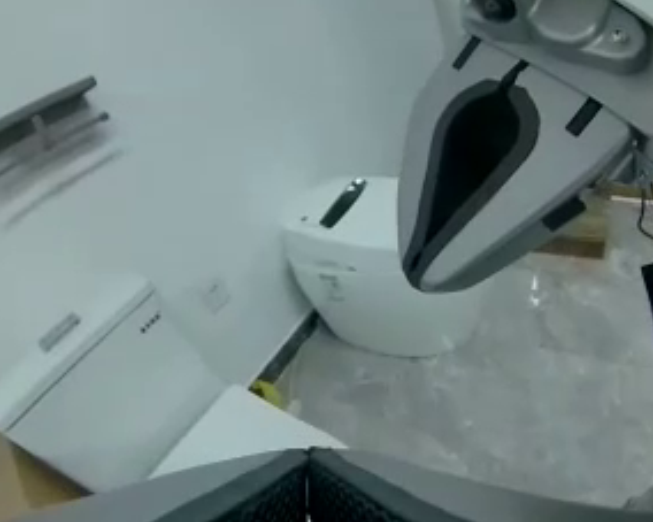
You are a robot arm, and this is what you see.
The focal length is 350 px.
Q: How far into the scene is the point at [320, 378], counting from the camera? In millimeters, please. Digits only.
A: 1218
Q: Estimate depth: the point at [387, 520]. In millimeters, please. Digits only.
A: 69
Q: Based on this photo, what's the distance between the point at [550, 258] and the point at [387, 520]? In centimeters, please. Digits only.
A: 158.0
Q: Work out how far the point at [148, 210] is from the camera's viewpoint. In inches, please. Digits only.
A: 32.2
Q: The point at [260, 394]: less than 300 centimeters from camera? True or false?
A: true
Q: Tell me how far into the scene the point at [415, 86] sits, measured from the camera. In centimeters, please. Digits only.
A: 198.4
